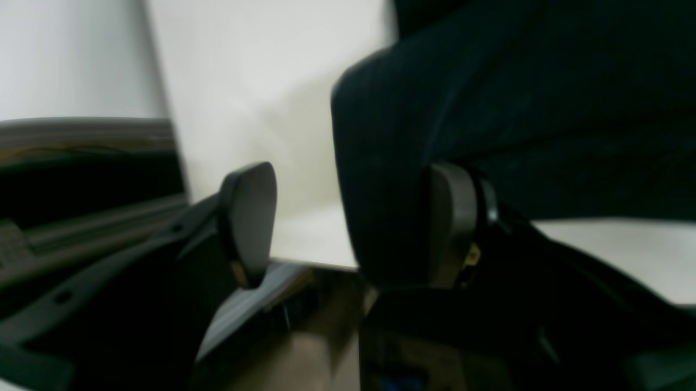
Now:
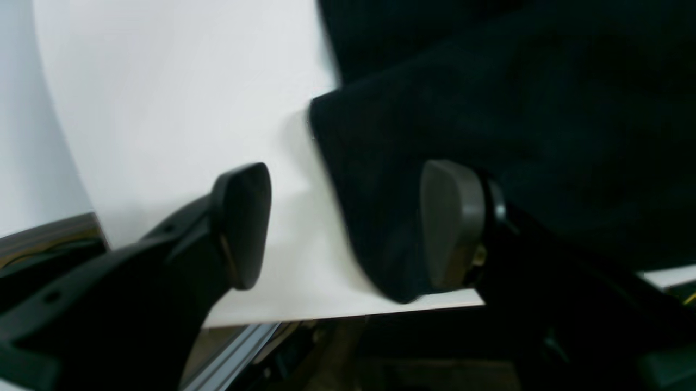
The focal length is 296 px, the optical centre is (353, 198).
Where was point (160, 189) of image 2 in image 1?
[254, 121]
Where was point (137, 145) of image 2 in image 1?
[242, 71]
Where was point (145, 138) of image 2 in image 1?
[253, 67]
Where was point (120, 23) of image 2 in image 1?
out of view
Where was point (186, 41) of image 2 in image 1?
out of view
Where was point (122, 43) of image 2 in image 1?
out of view
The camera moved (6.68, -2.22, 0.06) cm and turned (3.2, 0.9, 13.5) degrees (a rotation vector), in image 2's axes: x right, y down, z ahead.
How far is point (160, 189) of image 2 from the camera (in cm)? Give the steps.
Same point in image 1: (254, 121)
Lens distortion: small
Without the rotation = (254, 121) rotated by (-3.2, -0.9, -13.5) degrees = (237, 163)
Parallax in x = 237 − 160 = 77 px
Pixels from centre = 237 − 353 = -116 px
Depth = (focal length × move right − pixels from centre × move ahead) / parallax = (296 × 6.68 − (-116) × 0.06) / 77 = (1977.28 − (-6.96)) / 77 = 1984.24 / 77 = 25.8 cm
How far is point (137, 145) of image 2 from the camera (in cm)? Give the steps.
Same point in image 1: (242, 71)
Lens distortion: small
Without the rotation = (242, 71) rotated by (-3.2, -0.9, -13.5) degrees = (215, 119)
Parallax in x = 215 − 137 = 78 px
Pixels from centre = 215 − 353 = -138 px
Depth = (focal length × move right − pixels from centre × move ahead) / parallax = (296 × 6.68 − (-138) × 0.06) / 78 = (1977.28 − (-8.28)) / 78 = 1985.56 / 78 = 25.5 cm
